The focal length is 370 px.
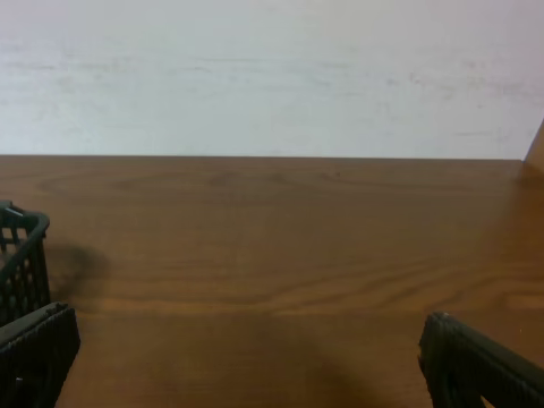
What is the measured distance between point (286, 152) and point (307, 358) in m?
0.394

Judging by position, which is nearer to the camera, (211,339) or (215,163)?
(211,339)

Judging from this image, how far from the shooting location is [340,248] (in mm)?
420

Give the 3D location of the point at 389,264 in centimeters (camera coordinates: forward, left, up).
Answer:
(40.2, -12.4, -6.5)

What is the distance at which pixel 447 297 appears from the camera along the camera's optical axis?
36.6 centimetres

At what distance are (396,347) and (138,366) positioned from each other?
0.206m

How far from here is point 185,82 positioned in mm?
541

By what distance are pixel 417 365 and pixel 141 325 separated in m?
0.225

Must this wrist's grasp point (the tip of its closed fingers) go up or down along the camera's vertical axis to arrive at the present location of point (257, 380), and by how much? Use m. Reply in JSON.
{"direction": "down", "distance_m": 0.096}

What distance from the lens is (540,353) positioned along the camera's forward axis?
12.50 inches

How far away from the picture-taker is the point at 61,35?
0.486 meters

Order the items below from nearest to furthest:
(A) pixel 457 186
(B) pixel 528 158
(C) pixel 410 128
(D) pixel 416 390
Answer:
(D) pixel 416 390, (A) pixel 457 186, (C) pixel 410 128, (B) pixel 528 158

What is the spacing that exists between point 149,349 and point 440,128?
0.578 meters

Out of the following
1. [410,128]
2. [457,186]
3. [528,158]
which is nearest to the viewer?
[457,186]

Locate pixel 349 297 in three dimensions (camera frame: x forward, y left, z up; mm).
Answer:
(354, -73, -88)

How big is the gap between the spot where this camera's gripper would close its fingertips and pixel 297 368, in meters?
0.210

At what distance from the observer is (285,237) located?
16.96 inches

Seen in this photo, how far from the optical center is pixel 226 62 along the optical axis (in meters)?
0.535

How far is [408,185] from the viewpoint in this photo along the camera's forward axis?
570 mm

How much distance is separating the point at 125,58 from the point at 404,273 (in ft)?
1.520

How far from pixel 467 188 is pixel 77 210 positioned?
0.556 meters

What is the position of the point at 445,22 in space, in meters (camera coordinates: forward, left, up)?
(0.556, -0.255, 0.268)

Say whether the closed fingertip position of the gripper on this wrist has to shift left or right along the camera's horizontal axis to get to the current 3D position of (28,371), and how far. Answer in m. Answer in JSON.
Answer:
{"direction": "left", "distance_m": 0.044}

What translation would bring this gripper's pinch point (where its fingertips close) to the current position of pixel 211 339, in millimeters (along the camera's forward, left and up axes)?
(203, 43, -76)

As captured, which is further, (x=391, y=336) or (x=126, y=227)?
(x=126, y=227)

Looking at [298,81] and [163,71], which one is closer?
[163,71]

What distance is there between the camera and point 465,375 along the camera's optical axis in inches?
3.19
